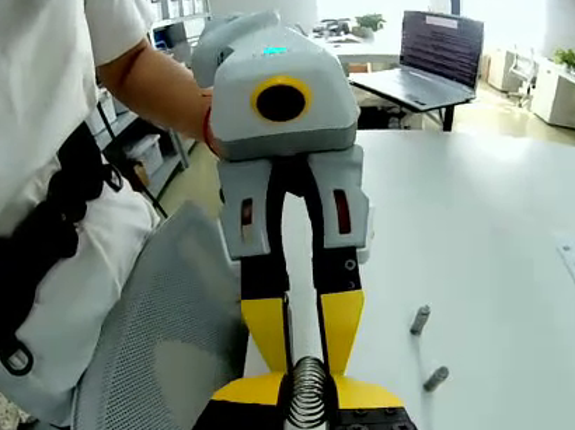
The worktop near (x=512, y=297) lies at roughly 0.343 m from the camera.
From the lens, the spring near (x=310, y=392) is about 0.100 m away.
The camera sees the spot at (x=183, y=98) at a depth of 0.278 m.
